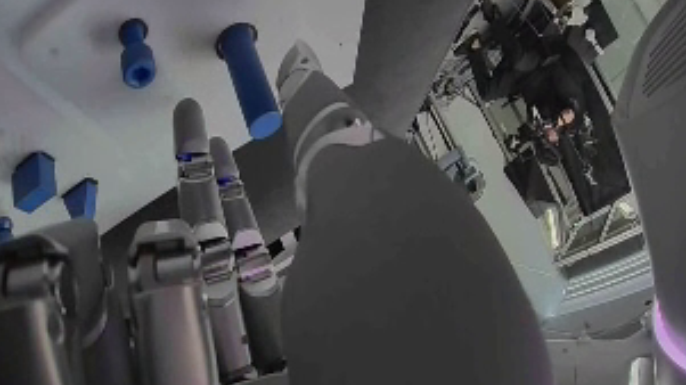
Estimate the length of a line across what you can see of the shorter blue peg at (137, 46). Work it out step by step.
Actual span: about 2.3 cm
Endpoints: (135, 18), (140, 87)
Span in the image = sqrt((140 - 135)^2 + (87 - 18)^2) = 69 px
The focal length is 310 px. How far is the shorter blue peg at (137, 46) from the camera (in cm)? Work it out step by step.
Depth = focal length * actual span / span in the image = 310 * 2.3 / 69 = 10.3 cm
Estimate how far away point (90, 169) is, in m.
0.15
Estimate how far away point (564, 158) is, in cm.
226.9
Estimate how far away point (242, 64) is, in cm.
12.8
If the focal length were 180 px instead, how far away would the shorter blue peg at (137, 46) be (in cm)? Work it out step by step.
Depth = focal length * actual span / span in the image = 180 * 2.3 / 69 = 6.0 cm
